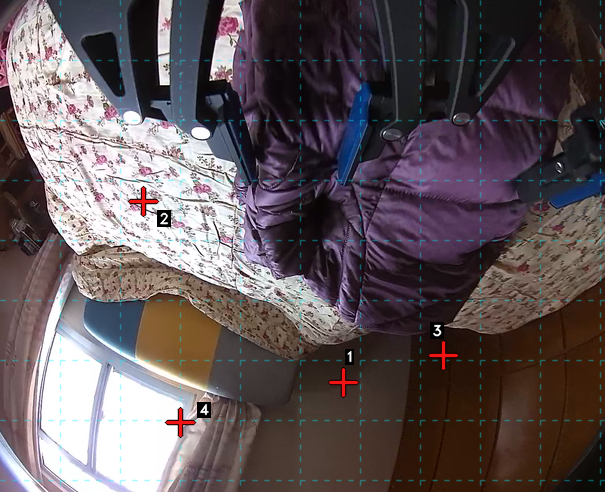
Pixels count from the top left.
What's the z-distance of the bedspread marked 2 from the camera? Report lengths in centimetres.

about 36.1 centimetres

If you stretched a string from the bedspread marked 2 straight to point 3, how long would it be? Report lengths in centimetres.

about 153.6 centimetres

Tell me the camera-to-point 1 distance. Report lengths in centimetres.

about 120.2 centimetres

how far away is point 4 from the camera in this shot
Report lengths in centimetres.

about 98.8 centimetres

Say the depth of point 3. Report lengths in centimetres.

about 112.3 centimetres

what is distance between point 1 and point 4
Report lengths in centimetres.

about 100.7 centimetres

